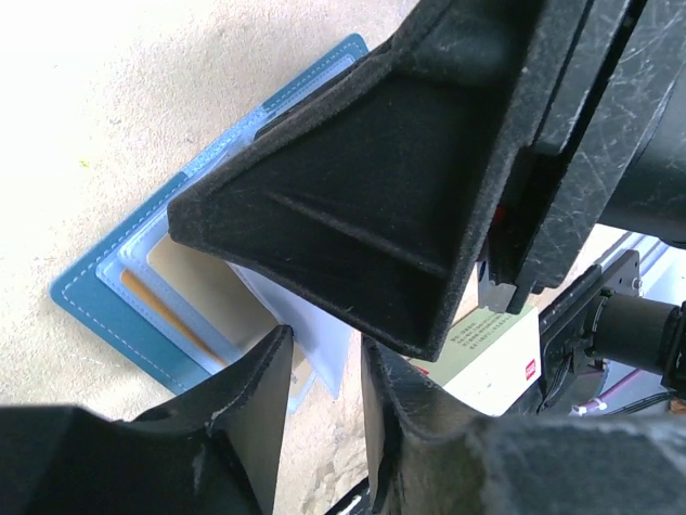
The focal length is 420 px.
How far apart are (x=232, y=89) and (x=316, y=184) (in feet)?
0.289

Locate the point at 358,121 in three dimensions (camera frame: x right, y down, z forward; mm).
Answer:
(3, -27, 85)

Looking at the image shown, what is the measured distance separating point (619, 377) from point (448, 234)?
0.474 metres

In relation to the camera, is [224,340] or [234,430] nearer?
[234,430]

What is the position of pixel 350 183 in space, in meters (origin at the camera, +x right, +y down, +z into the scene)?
(0.002, -0.016, 0.093)

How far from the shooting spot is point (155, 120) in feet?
0.479

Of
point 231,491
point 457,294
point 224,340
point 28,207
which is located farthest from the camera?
point 224,340

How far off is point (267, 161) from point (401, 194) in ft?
0.104

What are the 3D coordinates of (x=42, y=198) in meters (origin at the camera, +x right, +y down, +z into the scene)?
(-0.093, -0.018, 0.130)

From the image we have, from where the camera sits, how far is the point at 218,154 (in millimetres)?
161

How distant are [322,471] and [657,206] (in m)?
0.200

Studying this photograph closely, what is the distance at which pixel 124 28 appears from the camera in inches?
5.35

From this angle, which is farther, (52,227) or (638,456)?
(52,227)

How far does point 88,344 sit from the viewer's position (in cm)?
14.5

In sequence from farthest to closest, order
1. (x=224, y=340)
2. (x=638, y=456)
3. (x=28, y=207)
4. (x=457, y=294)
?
(x=224, y=340) → (x=28, y=207) → (x=457, y=294) → (x=638, y=456)

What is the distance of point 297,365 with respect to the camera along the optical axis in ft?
0.662

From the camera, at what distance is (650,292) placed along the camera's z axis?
52.3 cm

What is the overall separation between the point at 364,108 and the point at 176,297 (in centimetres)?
11.0

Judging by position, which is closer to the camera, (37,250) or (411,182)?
(411,182)

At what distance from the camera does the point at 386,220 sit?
93 millimetres

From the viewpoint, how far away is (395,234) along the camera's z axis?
0.092m

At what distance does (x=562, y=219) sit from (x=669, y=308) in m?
0.352

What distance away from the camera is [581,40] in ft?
0.191
